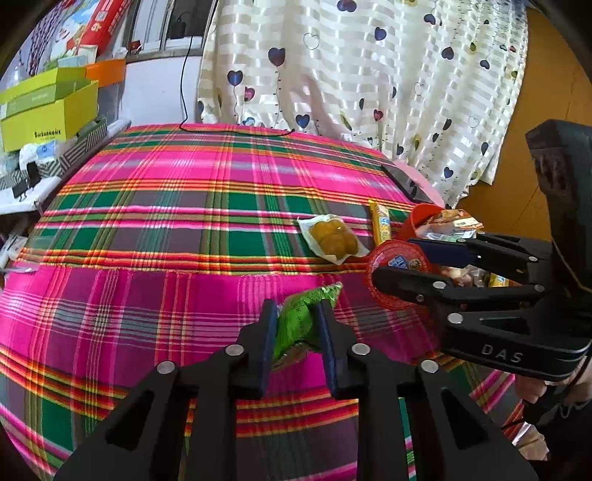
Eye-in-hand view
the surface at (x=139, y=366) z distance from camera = 4.6 inches
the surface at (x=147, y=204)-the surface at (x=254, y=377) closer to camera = The surface at (x=254, y=377)
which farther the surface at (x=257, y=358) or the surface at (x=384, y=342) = The surface at (x=384, y=342)
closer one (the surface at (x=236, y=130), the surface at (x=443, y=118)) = The surface at (x=236, y=130)
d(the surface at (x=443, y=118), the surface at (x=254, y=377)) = 38.5 inches
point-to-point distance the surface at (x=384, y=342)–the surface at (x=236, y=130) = 20.9 inches
